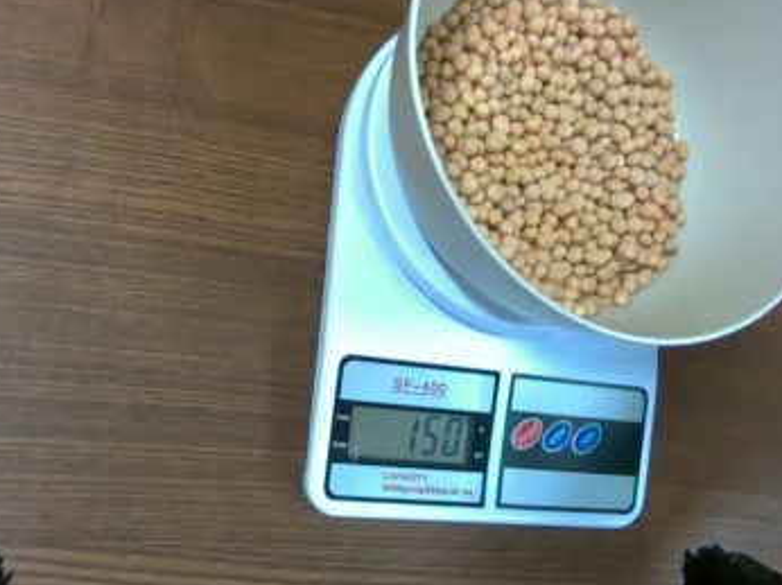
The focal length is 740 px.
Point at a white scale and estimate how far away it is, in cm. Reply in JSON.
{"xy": [480, 409], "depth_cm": 29.6}
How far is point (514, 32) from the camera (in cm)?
27.4
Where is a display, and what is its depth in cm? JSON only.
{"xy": [394, 434], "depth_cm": 28.5}
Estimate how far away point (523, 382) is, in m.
0.301
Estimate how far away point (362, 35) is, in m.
0.321
